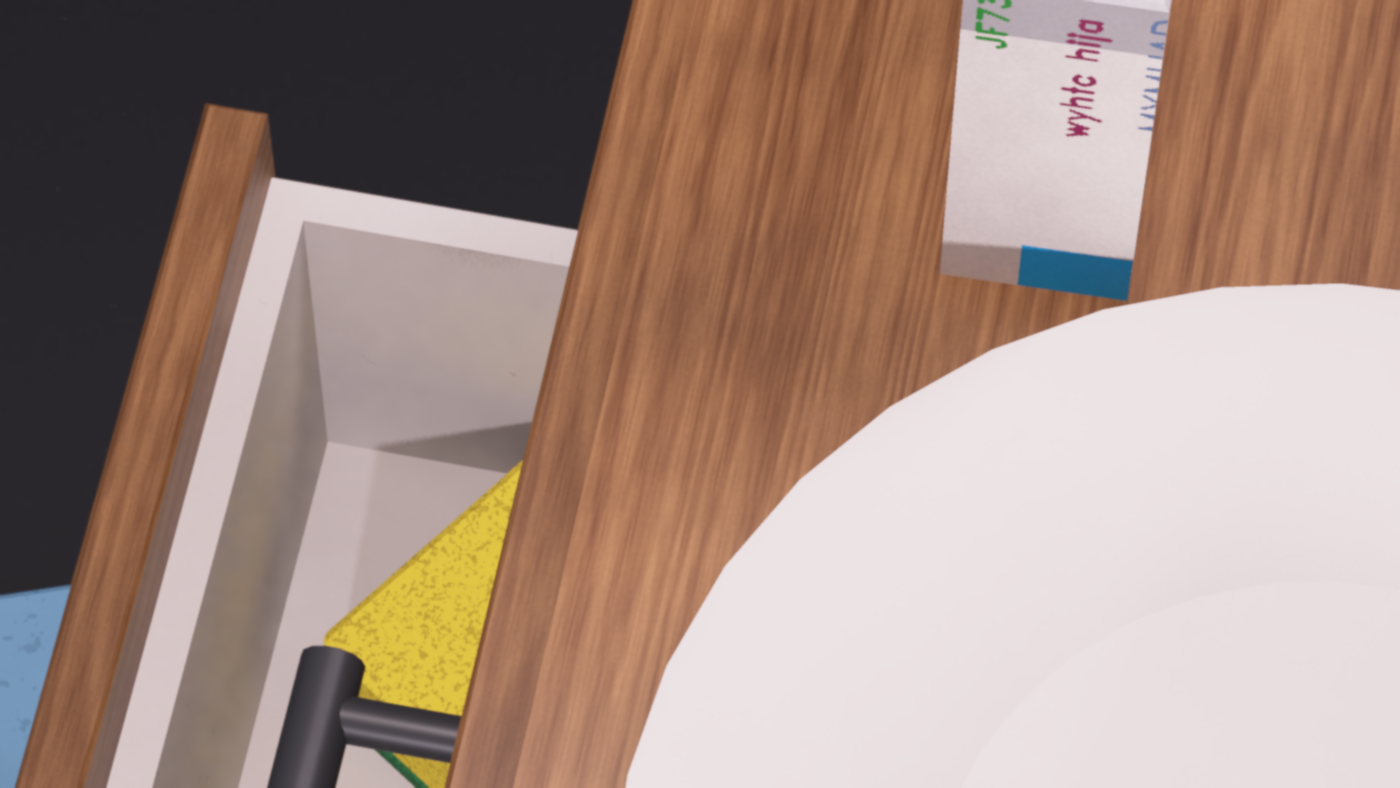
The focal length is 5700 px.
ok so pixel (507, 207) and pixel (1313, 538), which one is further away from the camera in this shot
pixel (507, 207)

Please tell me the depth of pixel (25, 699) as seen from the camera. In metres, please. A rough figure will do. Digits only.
1.3

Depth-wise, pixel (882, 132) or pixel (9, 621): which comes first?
pixel (882, 132)

